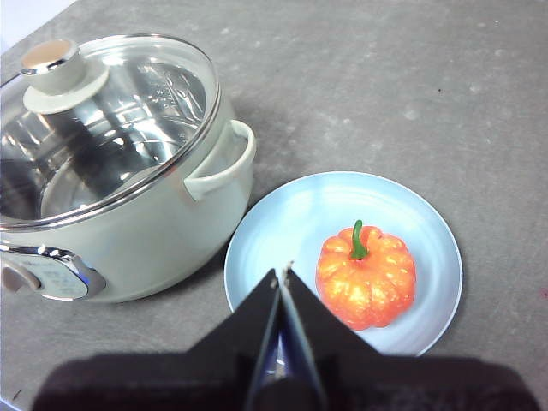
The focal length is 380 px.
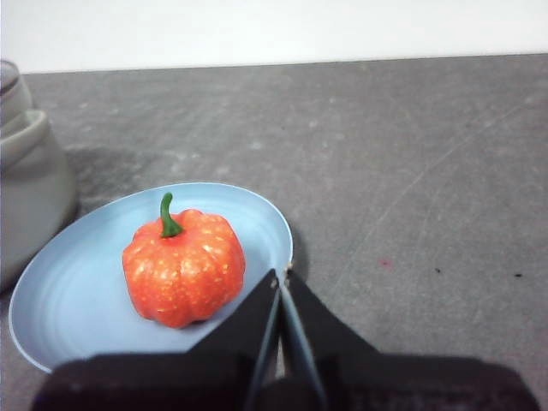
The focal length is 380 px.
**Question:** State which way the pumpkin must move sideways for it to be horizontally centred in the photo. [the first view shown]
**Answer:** left

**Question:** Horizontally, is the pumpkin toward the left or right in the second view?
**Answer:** left

